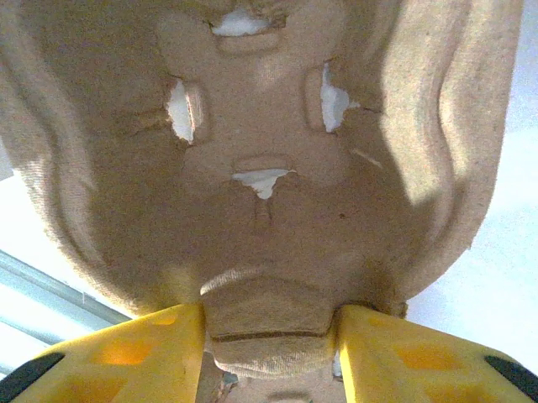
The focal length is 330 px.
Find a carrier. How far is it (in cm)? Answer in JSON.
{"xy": [253, 126], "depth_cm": 10.9}
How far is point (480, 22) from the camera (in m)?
0.060
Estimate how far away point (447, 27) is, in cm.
6.3
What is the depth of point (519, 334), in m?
0.136
